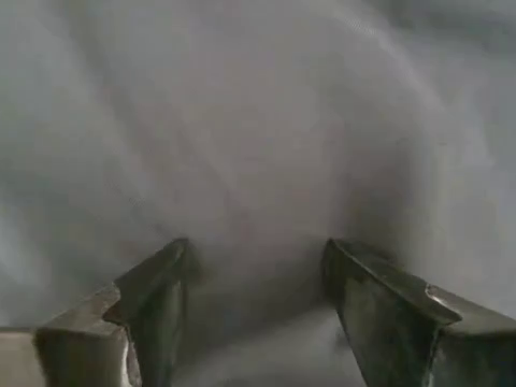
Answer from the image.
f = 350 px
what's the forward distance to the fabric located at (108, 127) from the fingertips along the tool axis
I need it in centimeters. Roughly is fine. about 1 centimeter
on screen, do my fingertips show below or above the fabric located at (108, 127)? below
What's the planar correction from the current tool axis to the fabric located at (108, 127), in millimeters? 46 millimeters to the left, 39 millimeters up
